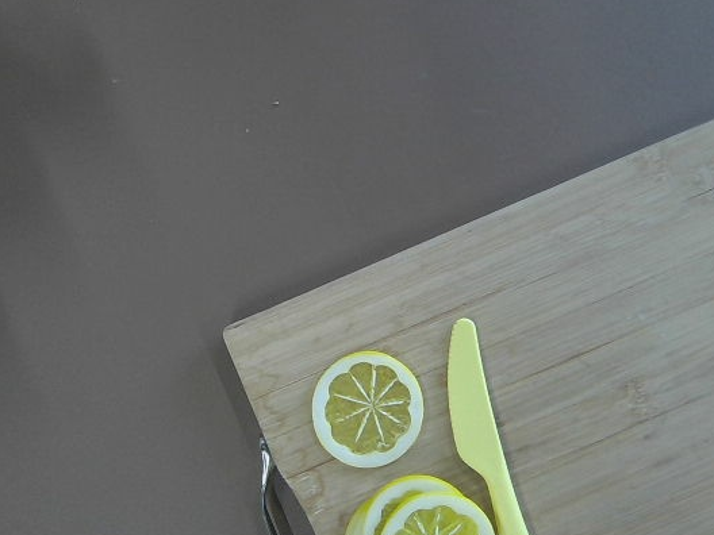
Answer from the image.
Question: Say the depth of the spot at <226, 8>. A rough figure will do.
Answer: 35 centimetres.

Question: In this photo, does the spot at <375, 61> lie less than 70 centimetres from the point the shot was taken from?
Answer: Yep.

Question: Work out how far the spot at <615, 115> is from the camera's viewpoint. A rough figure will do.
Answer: 35 centimetres.

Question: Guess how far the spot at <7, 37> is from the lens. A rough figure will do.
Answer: 34 centimetres.

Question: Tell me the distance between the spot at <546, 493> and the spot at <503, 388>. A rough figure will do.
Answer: 6 centimetres.

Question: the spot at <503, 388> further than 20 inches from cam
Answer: Nope.

